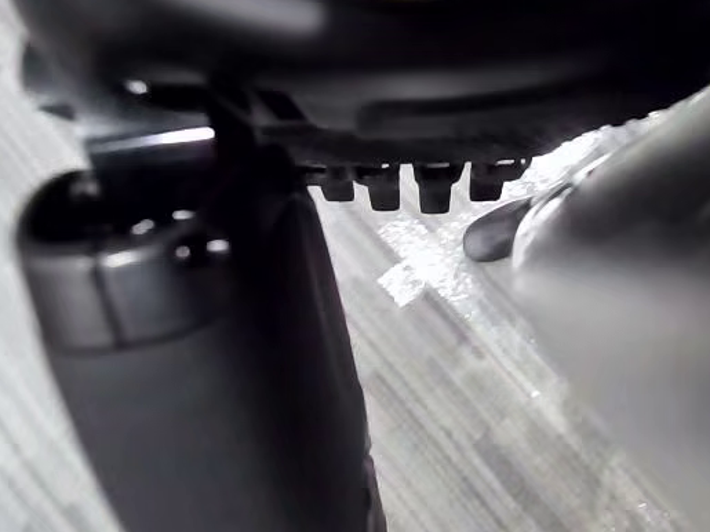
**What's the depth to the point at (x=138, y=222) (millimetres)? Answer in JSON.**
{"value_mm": 47}

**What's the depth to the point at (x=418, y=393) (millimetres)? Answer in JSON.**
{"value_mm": 620}

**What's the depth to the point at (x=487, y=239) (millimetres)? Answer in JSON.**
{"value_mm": 551}

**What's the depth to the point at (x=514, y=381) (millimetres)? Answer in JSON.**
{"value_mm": 594}

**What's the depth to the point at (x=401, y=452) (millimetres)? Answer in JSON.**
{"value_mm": 635}

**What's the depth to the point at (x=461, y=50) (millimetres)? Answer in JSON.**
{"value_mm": 44}

